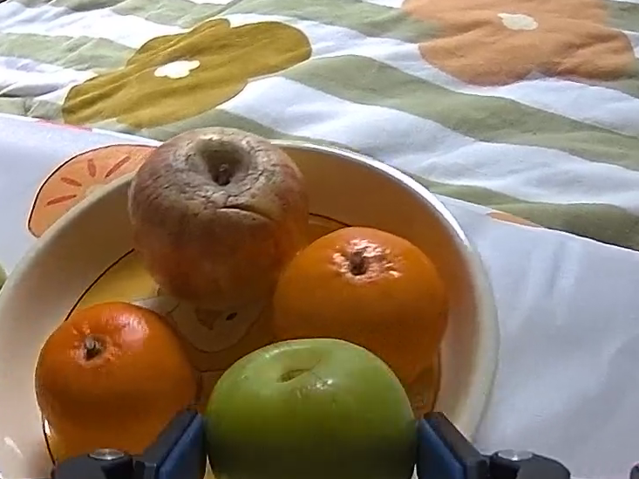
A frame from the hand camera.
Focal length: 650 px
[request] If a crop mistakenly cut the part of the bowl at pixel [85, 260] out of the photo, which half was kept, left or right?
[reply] Right.
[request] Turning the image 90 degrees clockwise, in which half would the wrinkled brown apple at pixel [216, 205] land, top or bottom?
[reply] Top.
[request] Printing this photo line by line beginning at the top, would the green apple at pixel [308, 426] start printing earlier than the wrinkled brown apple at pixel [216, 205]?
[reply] No.
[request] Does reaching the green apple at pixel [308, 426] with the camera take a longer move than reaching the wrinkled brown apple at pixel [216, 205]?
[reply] No.
